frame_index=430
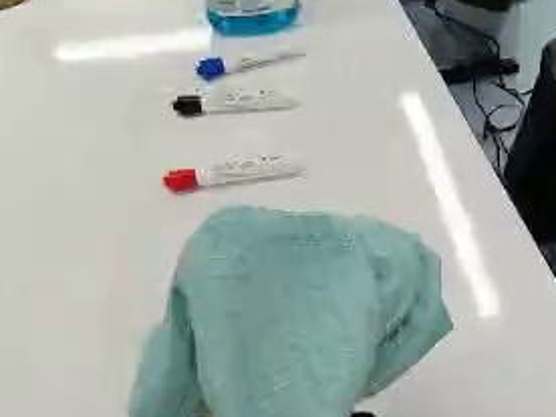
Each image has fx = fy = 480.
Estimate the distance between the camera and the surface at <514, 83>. About 190.1 cm.
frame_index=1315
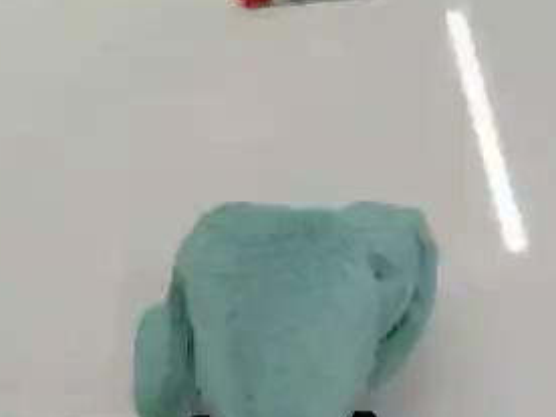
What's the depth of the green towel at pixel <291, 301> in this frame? About 12.9 cm.
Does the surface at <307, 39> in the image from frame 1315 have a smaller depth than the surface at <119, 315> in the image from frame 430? Nope.
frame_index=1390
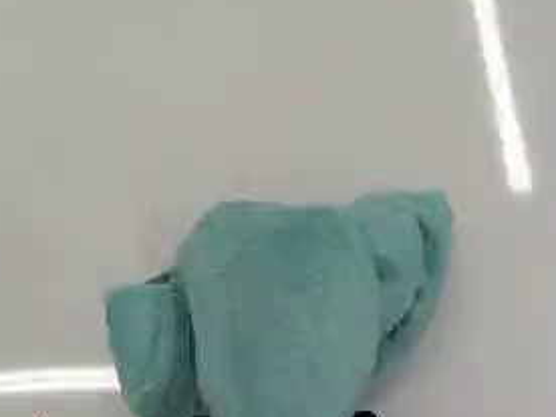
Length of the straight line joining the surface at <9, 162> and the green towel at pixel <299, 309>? About 22.6 cm.
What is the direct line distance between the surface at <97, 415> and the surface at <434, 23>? About 28.7 cm.
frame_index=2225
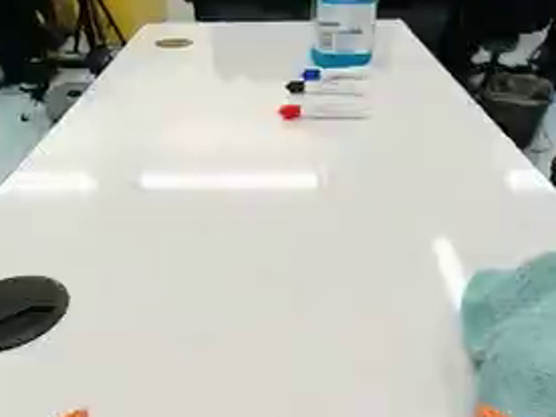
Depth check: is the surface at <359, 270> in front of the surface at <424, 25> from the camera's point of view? Yep.
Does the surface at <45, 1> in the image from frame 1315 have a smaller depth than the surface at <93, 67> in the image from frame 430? Yep.
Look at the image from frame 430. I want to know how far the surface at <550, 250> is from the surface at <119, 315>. About 133.0 cm.
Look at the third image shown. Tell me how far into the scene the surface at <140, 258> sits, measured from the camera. About 24.5 cm.
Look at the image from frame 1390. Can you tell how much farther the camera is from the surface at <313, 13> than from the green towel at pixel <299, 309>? About 19.9 cm.
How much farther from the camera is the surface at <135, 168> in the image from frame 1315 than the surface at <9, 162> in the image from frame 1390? 7.2 cm.
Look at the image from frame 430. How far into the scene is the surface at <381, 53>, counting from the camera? About 58.1 cm.
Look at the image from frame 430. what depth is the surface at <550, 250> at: About 135.1 cm.
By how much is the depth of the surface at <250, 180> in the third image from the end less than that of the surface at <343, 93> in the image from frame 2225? 45.3 cm.
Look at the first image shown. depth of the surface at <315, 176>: About 45.2 cm.
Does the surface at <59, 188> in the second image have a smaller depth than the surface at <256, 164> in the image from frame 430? Yep.
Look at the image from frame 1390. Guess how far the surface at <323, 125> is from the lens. About 28.1 cm.
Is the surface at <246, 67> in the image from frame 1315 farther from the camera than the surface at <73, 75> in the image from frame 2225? Nope.
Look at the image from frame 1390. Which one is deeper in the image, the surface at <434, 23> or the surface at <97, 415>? The surface at <434, 23>.
